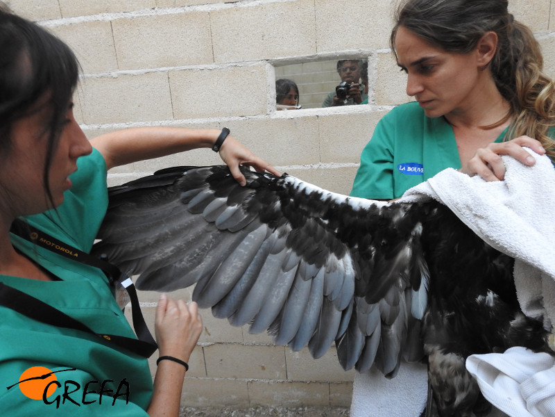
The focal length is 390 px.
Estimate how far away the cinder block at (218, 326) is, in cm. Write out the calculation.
Edge pixels: (200, 337), (243, 337)
True span ≈ 24.8 cm
Span in pixels = 243 - 200 = 43 px
Distance from the camera = focal length · true span / span in pixels = 390 · 24.8 / 43 = 224.9 cm
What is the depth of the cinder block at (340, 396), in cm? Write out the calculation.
Edge pixels: (340, 383), (340, 406)
True span ≈ 14.1 cm
Span in pixels = 406 - 383 = 23 px
Distance from the camera = focal length · true span / span in pixels = 390 · 14.1 / 23 = 239.1 cm
